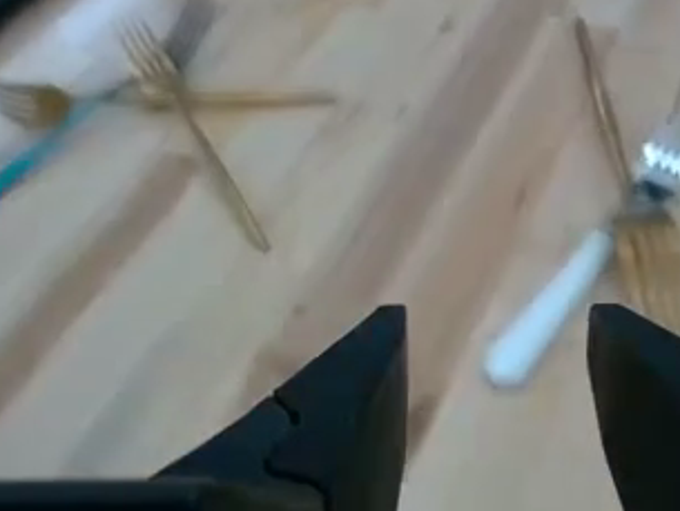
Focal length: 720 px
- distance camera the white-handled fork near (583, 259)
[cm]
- 32.0 cm.
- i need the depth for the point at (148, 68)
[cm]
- 45.7 cm.
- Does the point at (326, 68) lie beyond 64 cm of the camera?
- No.
